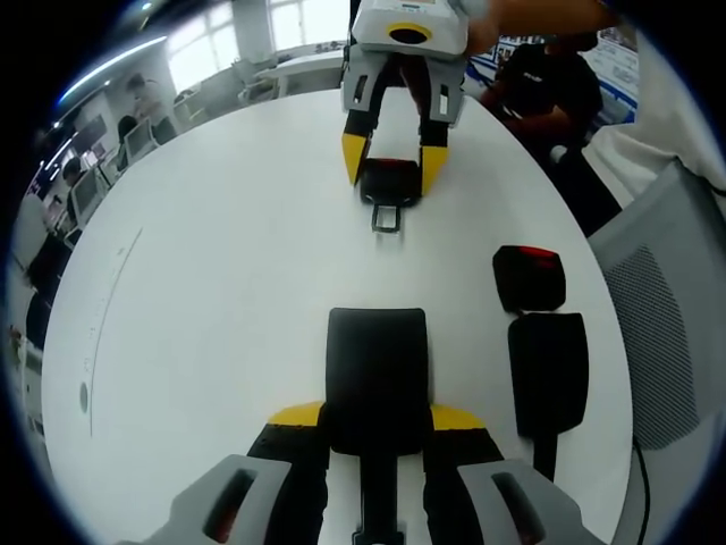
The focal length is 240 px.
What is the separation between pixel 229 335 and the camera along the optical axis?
14.8 cm

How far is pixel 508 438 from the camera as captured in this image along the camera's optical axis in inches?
4.46

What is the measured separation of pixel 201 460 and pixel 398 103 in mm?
540

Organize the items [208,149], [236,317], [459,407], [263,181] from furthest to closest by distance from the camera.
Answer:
[208,149]
[263,181]
[236,317]
[459,407]

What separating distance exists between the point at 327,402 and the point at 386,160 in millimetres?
188

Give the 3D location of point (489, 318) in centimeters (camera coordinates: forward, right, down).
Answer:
(15.3, 8.2, 2.1)

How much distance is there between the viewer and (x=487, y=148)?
265mm

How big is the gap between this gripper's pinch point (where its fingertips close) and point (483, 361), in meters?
0.074

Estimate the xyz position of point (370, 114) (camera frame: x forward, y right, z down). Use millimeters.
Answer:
(159, -1, -144)

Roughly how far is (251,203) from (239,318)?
12.6 centimetres

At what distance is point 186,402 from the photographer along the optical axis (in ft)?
0.402

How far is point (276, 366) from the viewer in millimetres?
139

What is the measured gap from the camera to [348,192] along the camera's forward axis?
0.698ft

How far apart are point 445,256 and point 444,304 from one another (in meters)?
0.041

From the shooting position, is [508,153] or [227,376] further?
[508,153]

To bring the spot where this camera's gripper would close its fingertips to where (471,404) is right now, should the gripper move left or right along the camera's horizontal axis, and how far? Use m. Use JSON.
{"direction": "right", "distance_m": 0.058}

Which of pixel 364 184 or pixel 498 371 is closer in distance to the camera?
pixel 498 371

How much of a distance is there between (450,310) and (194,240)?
0.811 ft

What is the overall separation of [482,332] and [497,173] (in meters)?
0.204

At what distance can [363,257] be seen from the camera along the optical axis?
0.177 meters

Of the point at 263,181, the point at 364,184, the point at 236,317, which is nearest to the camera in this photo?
the point at 236,317

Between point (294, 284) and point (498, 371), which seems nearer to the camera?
point (498, 371)

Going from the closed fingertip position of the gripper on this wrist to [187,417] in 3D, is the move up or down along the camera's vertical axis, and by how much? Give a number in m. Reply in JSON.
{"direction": "down", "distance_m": 0.035}

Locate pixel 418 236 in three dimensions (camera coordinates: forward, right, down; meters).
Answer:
(0.186, 0.037, -0.042)

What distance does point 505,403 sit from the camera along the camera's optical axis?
0.125 m

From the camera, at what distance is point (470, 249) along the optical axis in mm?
181

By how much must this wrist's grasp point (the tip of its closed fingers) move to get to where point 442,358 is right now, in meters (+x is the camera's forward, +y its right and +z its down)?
(0.026, 0.041, -0.015)
